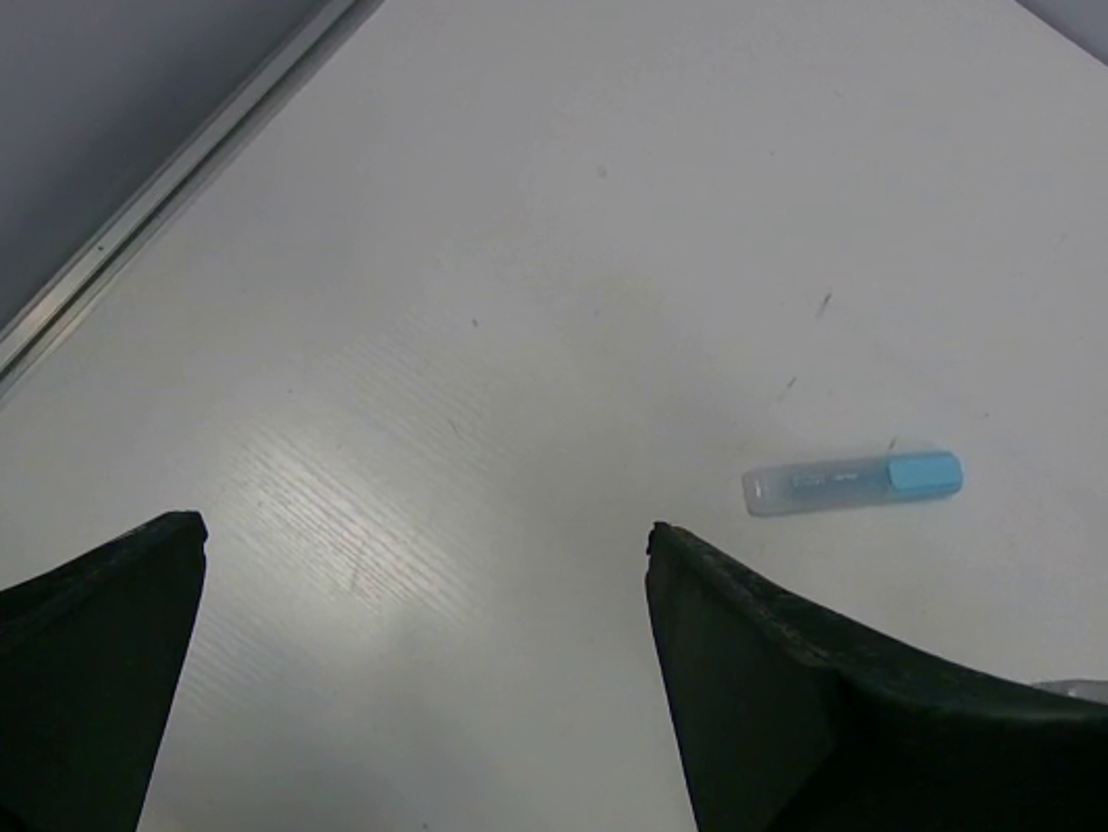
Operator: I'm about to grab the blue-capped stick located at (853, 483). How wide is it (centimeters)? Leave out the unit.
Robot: 2.6
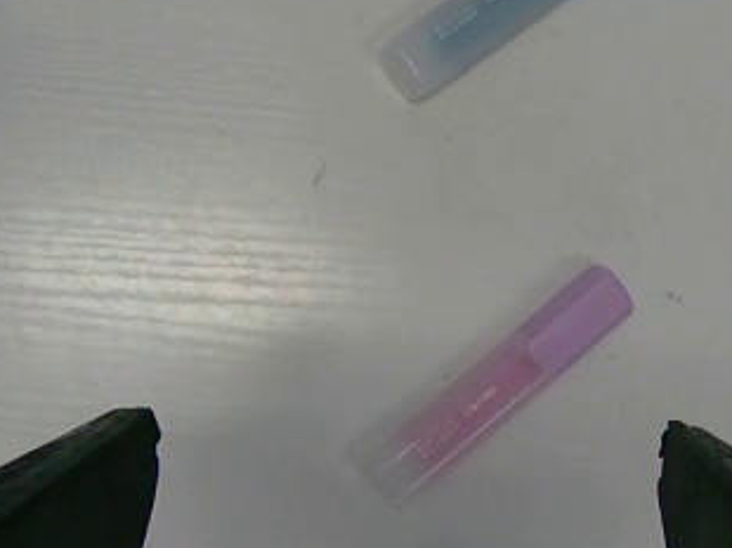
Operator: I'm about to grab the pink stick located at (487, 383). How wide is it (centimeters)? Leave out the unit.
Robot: 2.3
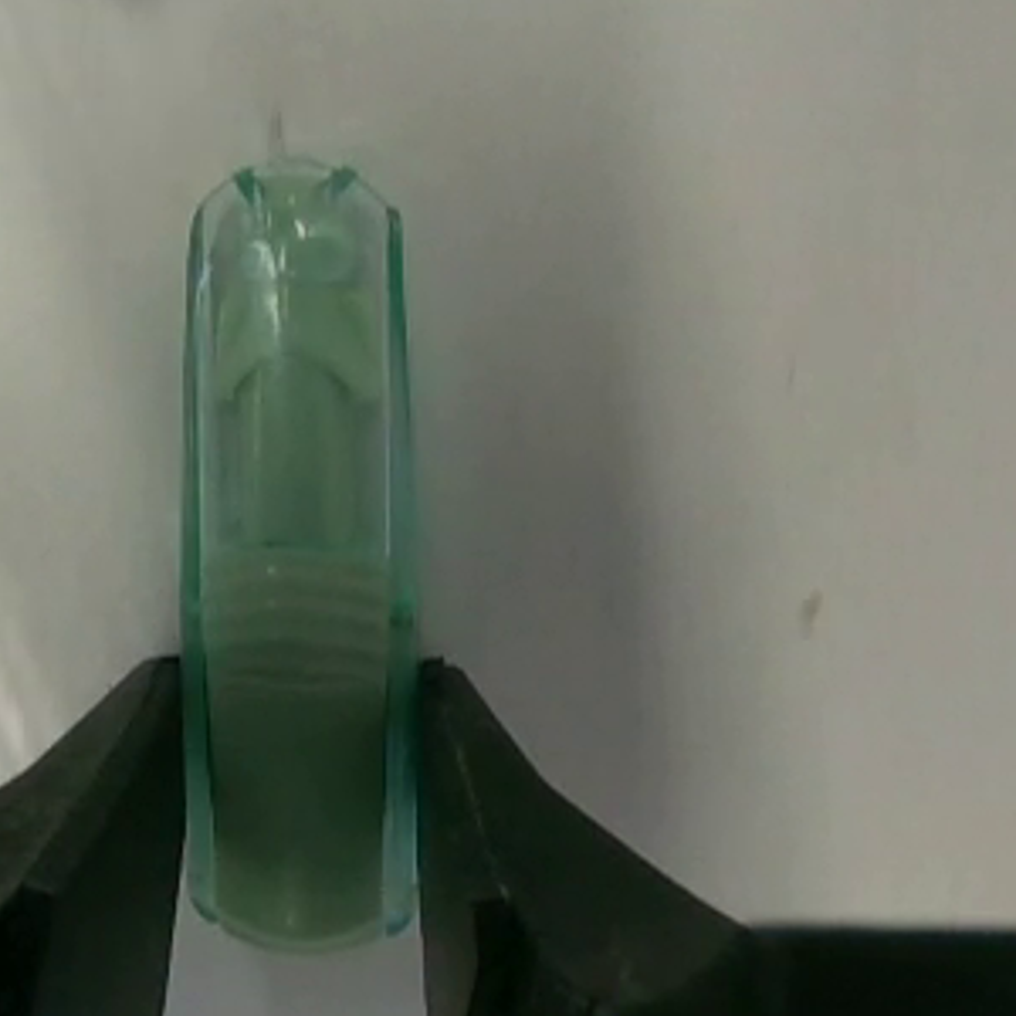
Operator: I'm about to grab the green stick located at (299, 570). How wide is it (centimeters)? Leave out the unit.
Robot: 2.3
